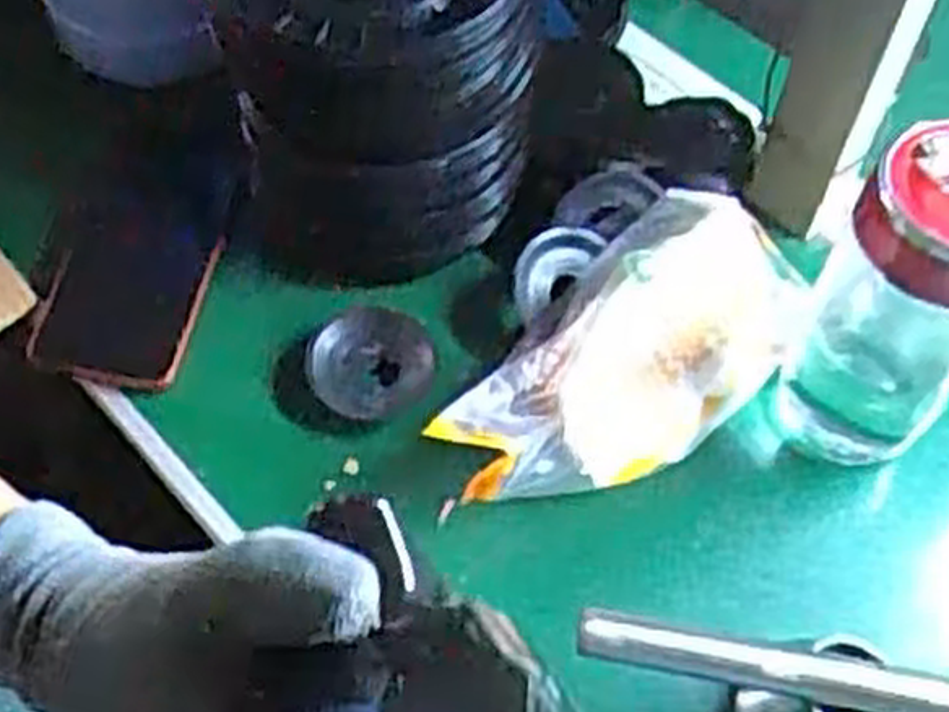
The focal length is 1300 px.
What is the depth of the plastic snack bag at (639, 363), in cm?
59.1
